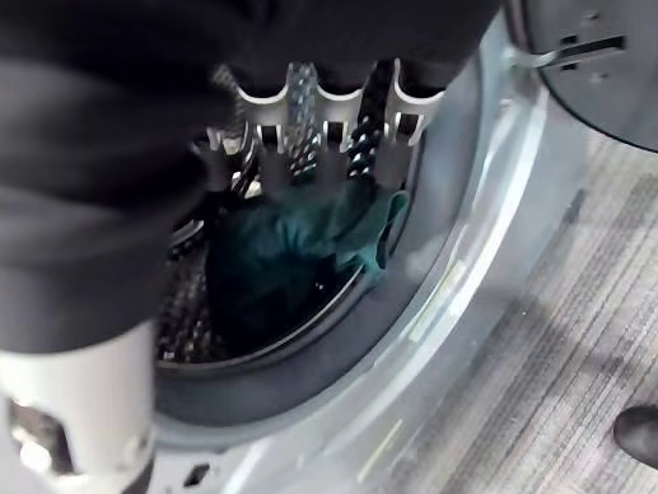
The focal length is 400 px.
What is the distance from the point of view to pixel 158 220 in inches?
2.40

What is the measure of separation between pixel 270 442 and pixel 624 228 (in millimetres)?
484

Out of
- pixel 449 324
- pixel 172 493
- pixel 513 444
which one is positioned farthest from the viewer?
pixel 513 444

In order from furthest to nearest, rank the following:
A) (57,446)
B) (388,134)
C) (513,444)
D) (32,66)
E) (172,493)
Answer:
(513,444) → (172,493) → (388,134) → (57,446) → (32,66)

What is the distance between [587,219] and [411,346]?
326mm

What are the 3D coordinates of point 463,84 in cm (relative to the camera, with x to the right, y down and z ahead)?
(10.0, -12.0, 30.8)

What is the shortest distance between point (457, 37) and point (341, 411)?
30.2cm

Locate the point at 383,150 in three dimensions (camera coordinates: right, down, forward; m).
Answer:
(0.021, -0.037, 0.157)

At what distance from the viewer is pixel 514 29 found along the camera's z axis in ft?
0.830

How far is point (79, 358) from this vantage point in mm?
62

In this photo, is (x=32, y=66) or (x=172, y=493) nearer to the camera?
(x=32, y=66)

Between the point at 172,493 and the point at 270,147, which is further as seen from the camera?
the point at 172,493

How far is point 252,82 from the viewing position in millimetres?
133

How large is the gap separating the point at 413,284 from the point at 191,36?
32.7 cm

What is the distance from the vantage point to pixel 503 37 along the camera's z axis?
0.263 meters

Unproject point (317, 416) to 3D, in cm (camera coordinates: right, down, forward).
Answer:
(-0.9, 13.6, 31.0)

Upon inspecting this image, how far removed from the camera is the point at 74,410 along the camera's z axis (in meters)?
0.066

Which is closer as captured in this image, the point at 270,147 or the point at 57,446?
the point at 57,446

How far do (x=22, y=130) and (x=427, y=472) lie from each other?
2.050 feet

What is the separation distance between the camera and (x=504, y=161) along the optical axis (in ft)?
1.059

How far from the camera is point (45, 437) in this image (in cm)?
6.7

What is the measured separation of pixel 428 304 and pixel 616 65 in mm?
210

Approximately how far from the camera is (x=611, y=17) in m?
0.222
